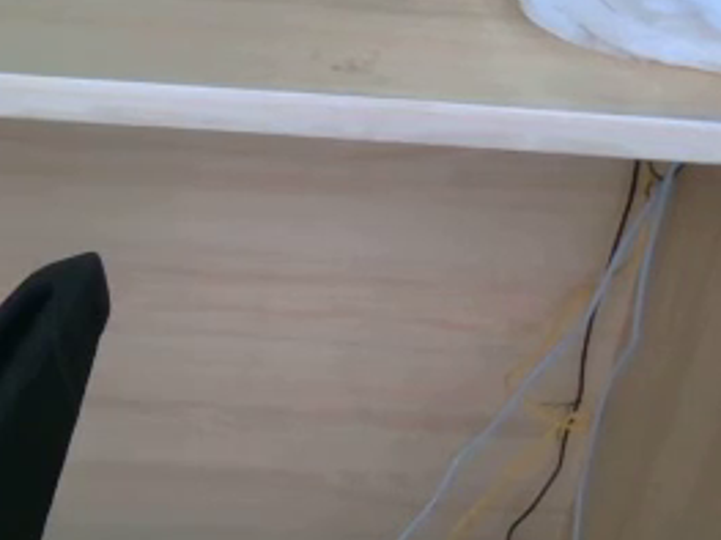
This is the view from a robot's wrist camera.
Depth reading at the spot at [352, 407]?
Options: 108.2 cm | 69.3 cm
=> 108.2 cm
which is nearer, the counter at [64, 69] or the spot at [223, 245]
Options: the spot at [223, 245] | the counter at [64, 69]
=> the counter at [64, 69]
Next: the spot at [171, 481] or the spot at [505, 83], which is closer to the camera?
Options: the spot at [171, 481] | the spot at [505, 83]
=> the spot at [505, 83]
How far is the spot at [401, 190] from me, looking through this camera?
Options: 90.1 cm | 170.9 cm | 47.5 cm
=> 90.1 cm
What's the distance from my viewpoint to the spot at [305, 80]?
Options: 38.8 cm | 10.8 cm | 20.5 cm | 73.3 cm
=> 38.8 cm
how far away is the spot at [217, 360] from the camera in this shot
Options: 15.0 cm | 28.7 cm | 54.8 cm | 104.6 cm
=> 104.6 cm
